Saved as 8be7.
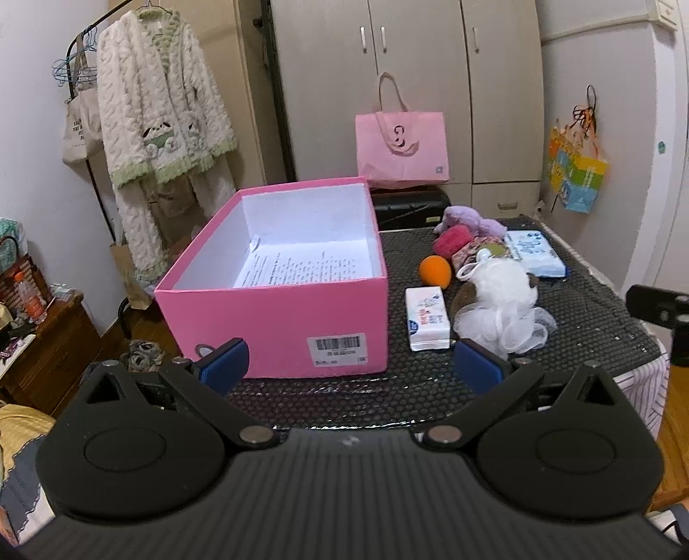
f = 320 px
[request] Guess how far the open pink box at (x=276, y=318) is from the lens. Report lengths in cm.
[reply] About 26.0 cm.
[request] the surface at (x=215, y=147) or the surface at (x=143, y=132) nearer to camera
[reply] The surface at (x=143, y=132).
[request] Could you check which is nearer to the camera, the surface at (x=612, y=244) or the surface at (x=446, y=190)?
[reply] The surface at (x=612, y=244).
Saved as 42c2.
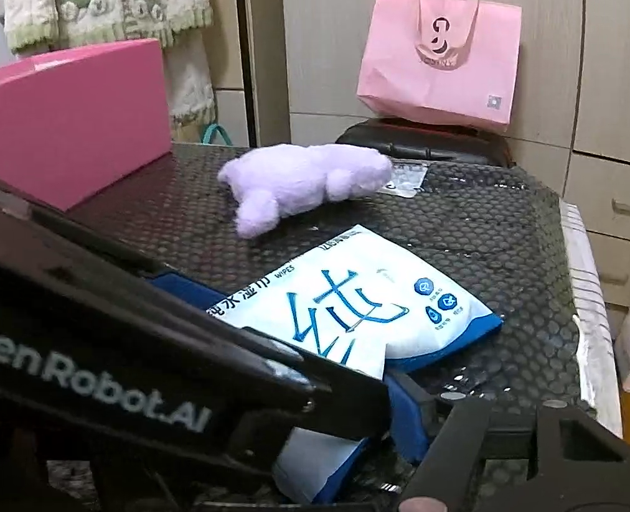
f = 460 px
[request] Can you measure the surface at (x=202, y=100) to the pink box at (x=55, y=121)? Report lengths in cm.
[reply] About 109.6 cm.
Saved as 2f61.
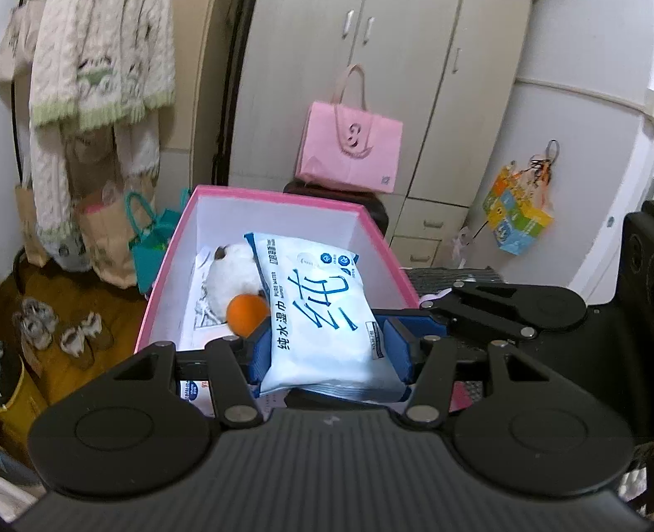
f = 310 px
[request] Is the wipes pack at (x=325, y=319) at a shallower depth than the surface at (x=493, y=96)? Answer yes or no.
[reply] Yes.
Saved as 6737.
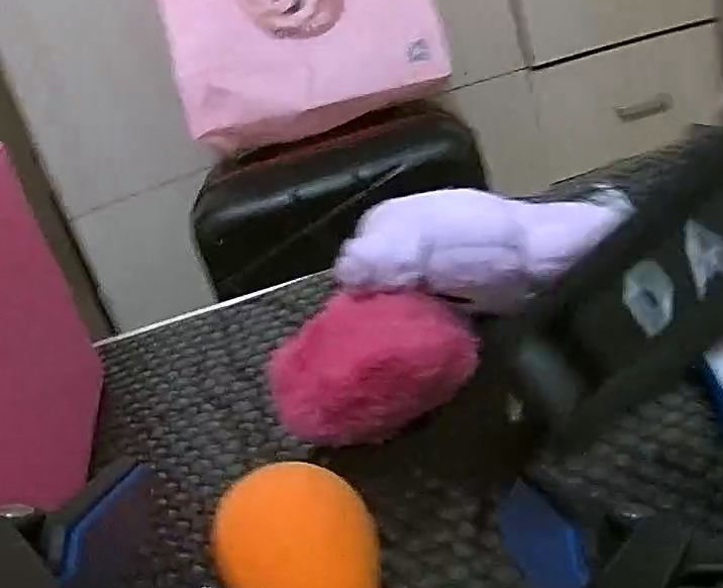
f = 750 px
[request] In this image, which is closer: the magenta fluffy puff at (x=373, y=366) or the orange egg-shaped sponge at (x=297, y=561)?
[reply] The orange egg-shaped sponge.
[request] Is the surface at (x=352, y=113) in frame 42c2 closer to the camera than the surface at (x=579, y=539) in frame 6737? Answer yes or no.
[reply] No.
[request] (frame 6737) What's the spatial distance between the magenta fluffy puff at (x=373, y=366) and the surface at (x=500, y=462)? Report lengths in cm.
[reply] About 4.7 cm.
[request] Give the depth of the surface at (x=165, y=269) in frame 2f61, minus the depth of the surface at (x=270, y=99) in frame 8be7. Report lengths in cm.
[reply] -106.1 cm.
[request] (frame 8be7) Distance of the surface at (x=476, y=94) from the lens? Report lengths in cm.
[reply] About 102.8 cm.
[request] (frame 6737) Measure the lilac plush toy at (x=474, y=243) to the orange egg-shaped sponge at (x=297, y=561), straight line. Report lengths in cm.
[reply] About 11.1 cm.
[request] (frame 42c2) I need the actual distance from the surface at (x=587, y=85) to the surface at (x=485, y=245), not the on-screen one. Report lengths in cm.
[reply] About 83.6 cm.
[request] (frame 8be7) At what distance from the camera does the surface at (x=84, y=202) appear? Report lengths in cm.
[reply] About 108.6 cm.
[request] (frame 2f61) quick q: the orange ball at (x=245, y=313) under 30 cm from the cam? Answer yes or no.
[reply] Yes.
